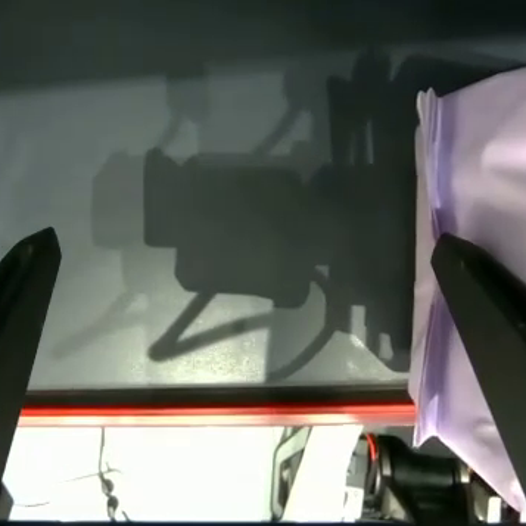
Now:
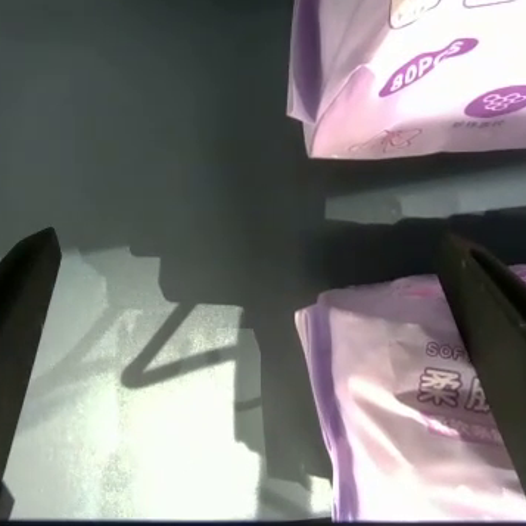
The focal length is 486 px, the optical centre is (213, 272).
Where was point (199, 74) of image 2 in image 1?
out of view
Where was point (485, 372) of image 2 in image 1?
on the gripper
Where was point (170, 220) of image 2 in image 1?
[275, 49]
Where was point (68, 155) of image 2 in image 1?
out of view
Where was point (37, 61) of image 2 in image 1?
out of view
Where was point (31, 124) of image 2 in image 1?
out of view
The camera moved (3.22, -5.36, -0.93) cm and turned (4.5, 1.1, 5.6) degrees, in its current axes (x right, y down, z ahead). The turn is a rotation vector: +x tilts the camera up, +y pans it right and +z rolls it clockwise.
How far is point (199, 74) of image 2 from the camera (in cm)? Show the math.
Same point in image 1: out of view, so can't triangulate
Estimated depth ≈ 20.7 cm
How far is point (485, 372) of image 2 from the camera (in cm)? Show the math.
Same point in image 1: it moves with the camera, so can't triangulate
Estimated depth ≈ 10.4 cm
